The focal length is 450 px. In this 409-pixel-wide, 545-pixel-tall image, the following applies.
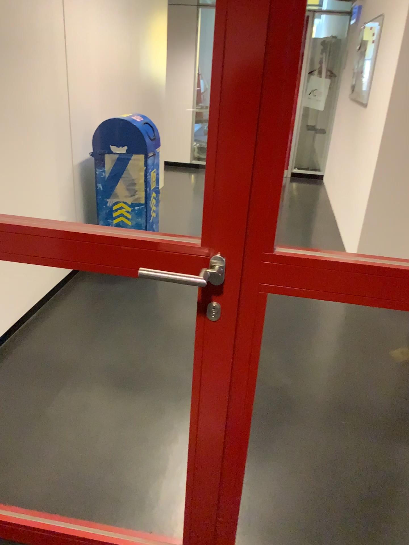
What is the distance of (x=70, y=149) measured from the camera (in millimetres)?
2951

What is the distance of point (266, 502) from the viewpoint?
1657 millimetres

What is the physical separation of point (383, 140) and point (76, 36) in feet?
7.40

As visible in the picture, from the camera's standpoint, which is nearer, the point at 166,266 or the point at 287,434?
the point at 166,266

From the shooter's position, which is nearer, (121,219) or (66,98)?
(66,98)

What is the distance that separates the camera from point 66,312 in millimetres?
2775

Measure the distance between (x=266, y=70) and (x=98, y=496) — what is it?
4.97 feet

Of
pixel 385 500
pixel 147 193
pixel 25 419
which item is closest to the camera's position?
pixel 385 500

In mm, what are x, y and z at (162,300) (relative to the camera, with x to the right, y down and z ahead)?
(-292, 196, 3045)

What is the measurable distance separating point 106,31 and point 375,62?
204 cm

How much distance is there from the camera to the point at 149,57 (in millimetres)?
4402

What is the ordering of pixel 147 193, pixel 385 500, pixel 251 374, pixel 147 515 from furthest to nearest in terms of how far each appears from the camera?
pixel 147 193 → pixel 385 500 → pixel 147 515 → pixel 251 374

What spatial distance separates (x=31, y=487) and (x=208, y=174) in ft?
4.58

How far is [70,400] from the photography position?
209 centimetres

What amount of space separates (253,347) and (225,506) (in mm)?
514

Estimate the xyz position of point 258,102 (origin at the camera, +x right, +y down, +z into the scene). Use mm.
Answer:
(96, -308, 828)

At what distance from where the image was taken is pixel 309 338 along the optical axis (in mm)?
2689

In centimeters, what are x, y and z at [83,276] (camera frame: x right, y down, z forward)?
(-88, 4, 327)

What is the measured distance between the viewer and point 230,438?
1147 millimetres

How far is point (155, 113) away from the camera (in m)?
4.86

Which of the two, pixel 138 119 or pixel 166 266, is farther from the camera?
pixel 138 119

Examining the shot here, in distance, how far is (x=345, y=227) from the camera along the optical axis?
379 cm

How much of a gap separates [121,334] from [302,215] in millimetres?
1241
